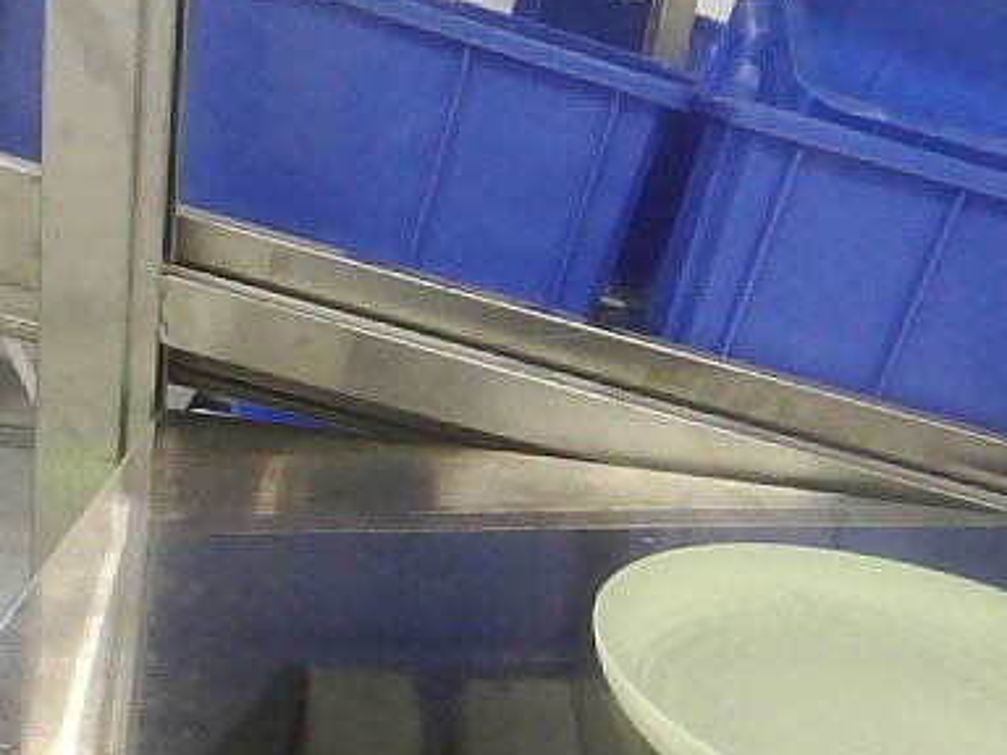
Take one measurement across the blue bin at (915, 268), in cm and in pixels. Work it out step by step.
Real span ~ 14.5 cm
Endpoints: (880, 397), (947, 157)
Apparent span = sqrt((947 - 880)**2 + (397 - 157)**2) = 249 px
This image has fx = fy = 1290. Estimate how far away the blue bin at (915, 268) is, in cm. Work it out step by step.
Depth = focal length * real span / apparent span = 1290 * 14.5 / 249 = 75.1 cm
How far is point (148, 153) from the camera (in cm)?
66.7
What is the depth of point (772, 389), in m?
0.75
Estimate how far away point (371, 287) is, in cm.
73.3
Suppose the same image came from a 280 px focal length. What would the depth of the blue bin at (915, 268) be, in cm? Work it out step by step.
Depth = focal length * real span / apparent span = 280 * 14.5 / 249 = 16.3 cm
